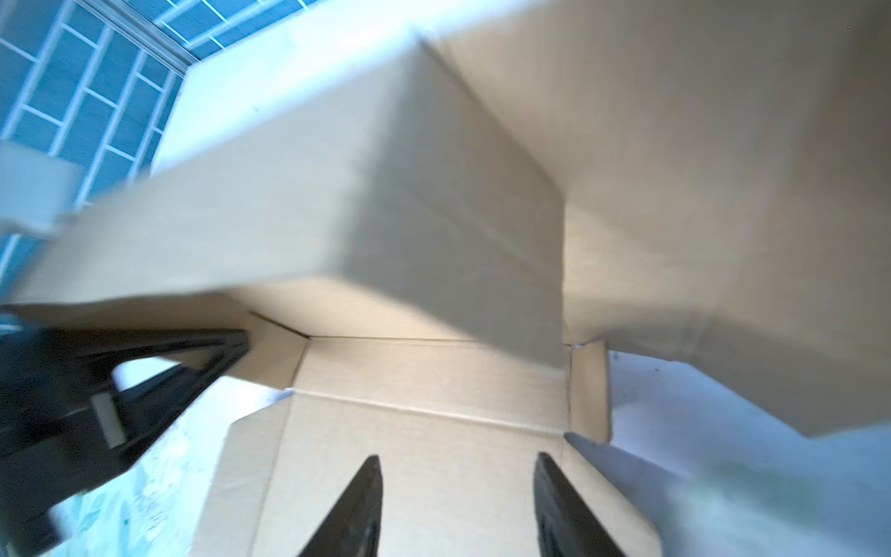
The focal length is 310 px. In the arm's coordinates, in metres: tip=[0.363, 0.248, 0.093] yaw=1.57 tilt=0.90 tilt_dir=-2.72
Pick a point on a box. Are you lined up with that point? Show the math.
Box: pixel (435, 423)
Where the gripper would land, going straight down: (519, 445)
Gap right in the image ≈ -0.048 m
Gap up in the image ≈ 0.009 m
Image right, in the arm's axes = (cos(yaw), sin(yaw)) = (cos(1.57), sin(1.57)) = (0.001, 1.000)
Image up, in the arm's axes = (-sin(yaw), cos(yaw)) = (-1.000, 0.001)
Move = gap right × image right + gap up × image up = -0.048 × (0.001, 1.000) + 0.009 × (-1.000, 0.001) = (-0.009, -0.048) m
Goal = tip + move = (0.363, 0.248) + (-0.009, -0.048) = (0.354, 0.200) m
Length of the move = √((-0.009)² + (-0.048)²) = 0.049 m
Lined up (within 0.02 m)? 0.049 ≥ 0.02, so no
